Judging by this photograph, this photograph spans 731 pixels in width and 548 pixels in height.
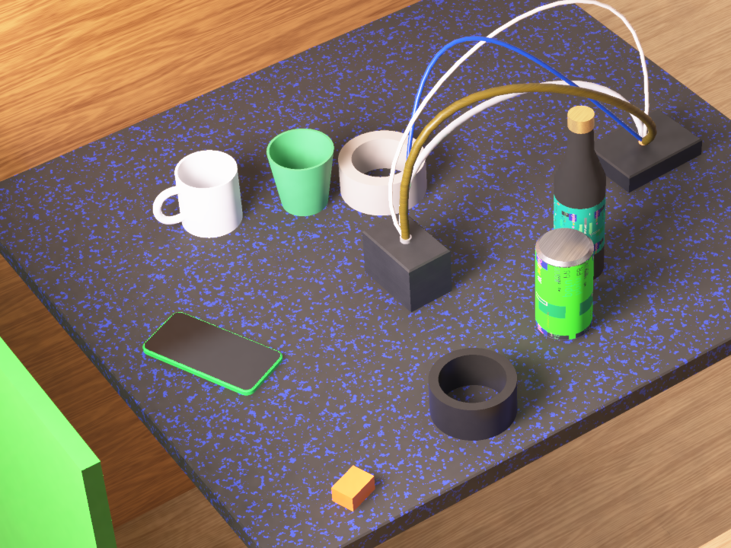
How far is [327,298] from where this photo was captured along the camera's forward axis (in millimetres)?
2628

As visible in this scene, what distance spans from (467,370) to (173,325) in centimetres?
35.9

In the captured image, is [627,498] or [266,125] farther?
[627,498]

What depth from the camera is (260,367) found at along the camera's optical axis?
2.534m

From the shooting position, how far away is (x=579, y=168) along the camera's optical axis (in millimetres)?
2522

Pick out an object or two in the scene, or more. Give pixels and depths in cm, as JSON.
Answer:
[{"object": "bottle", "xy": [582, 185], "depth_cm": 252.9}, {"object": "phone", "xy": [212, 353], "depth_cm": 255.6}]

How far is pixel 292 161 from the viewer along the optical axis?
275.9 cm

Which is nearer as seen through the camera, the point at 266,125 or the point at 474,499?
the point at 266,125

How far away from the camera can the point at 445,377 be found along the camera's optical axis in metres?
2.479

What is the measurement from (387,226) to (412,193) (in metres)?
0.125

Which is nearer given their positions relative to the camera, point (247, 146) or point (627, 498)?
point (247, 146)

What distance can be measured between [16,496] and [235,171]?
56.4cm

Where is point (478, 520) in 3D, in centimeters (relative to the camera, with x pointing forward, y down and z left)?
(329.7, 36.8, -16.9)

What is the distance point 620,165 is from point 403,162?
0.893 ft

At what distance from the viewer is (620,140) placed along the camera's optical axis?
109.41 inches

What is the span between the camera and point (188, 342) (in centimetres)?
257.3

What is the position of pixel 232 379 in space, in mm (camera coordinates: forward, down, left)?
(2523, 120, 152)

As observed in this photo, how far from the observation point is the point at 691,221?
2698 mm
